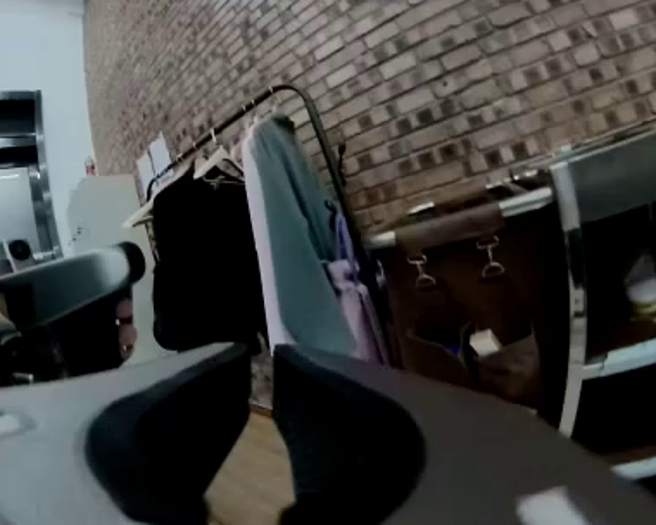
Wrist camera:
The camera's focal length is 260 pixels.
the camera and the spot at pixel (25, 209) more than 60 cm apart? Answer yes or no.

yes

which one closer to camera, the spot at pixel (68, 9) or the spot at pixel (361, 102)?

the spot at pixel (361, 102)

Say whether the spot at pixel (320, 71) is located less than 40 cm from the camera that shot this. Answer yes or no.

no

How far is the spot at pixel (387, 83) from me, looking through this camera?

71.3 cm

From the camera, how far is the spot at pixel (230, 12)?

80.3 cm

